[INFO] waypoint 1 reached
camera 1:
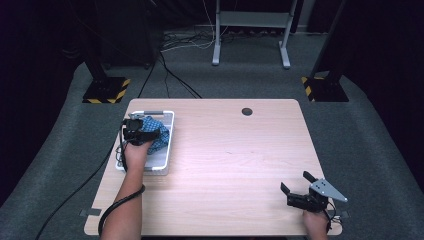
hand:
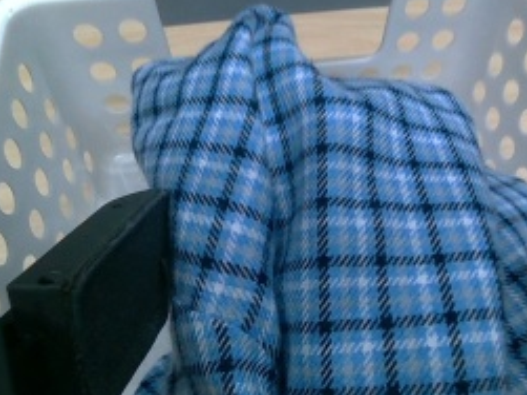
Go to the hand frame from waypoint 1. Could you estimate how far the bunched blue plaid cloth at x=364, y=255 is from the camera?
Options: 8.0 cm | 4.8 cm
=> 8.0 cm
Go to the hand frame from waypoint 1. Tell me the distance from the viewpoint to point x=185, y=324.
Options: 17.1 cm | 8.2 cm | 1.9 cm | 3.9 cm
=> 8.2 cm
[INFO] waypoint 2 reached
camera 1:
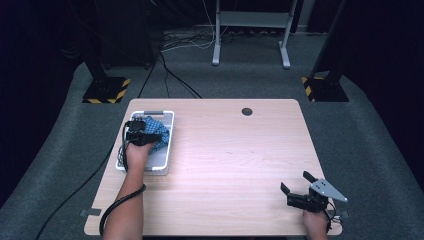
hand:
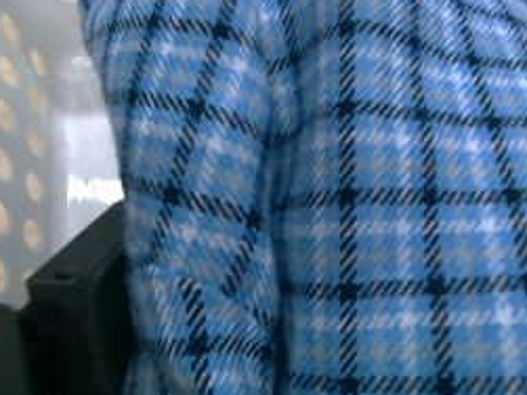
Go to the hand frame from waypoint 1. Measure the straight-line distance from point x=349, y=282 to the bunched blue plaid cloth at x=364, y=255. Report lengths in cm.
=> 0.6 cm
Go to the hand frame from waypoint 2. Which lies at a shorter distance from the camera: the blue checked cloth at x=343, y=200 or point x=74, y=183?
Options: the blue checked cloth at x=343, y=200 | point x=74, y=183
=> the blue checked cloth at x=343, y=200
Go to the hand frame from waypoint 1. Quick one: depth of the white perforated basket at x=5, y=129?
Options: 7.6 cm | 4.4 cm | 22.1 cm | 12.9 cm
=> 12.9 cm
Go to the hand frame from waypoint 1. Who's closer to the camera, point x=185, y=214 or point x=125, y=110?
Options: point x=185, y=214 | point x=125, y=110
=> point x=185, y=214
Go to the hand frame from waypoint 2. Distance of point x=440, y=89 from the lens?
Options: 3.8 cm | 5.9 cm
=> 5.9 cm
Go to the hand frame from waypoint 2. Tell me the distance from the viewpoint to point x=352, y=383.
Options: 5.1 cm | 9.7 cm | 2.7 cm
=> 5.1 cm
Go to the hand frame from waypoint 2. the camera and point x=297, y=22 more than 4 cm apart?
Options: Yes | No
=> Yes
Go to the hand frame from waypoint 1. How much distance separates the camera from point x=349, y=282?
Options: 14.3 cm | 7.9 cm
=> 7.9 cm
